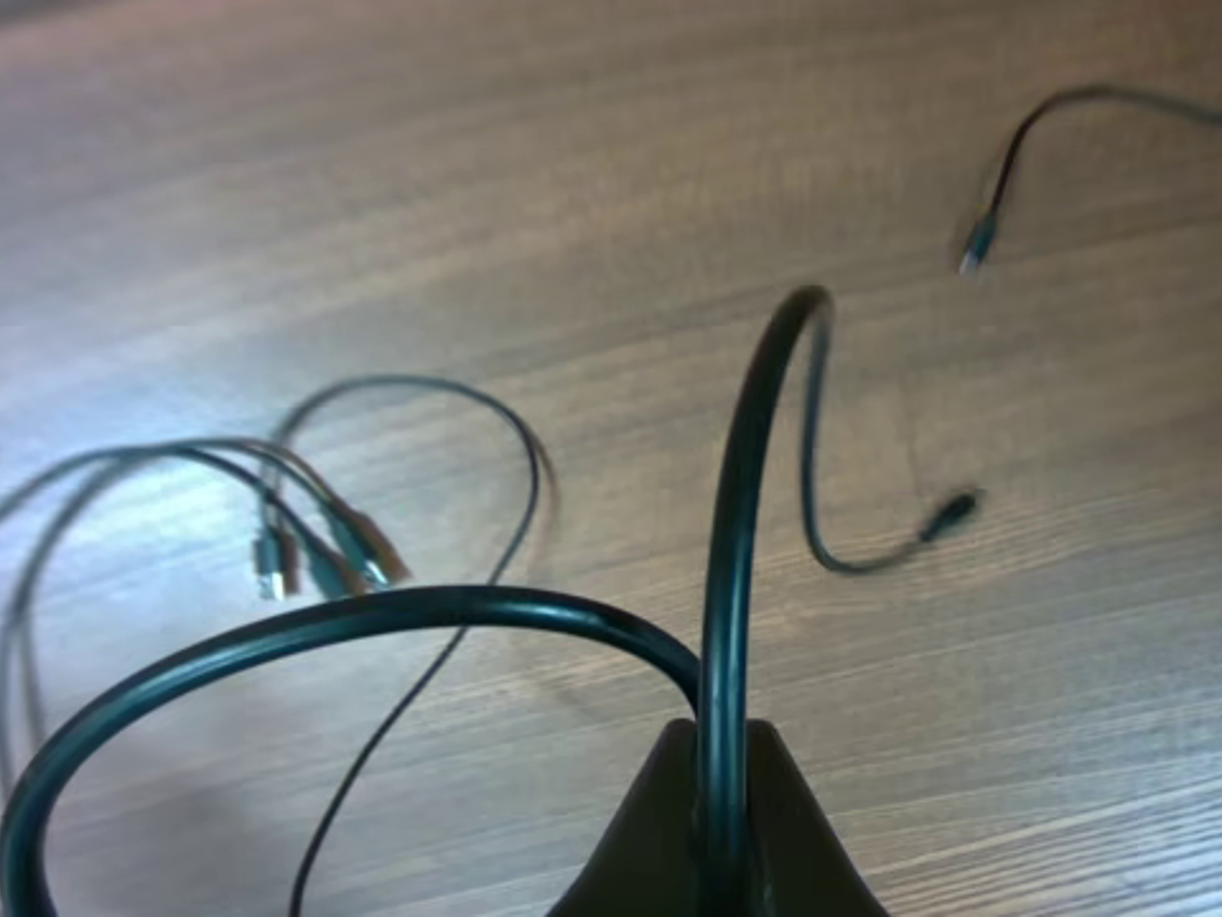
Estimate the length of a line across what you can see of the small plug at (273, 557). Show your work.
Real size: about 3.6 cm
Edge pixels: (273, 526), (273, 599)
Apparent size = 599 - 526 = 73 px
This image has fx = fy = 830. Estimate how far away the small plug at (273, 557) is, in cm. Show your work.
Depth = focal length * real size / apparent size = 830 * 3.6 / 73 = 40.9 cm
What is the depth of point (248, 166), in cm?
39.8
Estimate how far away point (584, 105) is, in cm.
39.6
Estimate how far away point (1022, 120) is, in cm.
39.4
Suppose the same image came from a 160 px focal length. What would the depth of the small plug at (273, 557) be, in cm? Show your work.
Depth = focal length * real size / apparent size = 160 * 3.6 / 73 = 7.9 cm
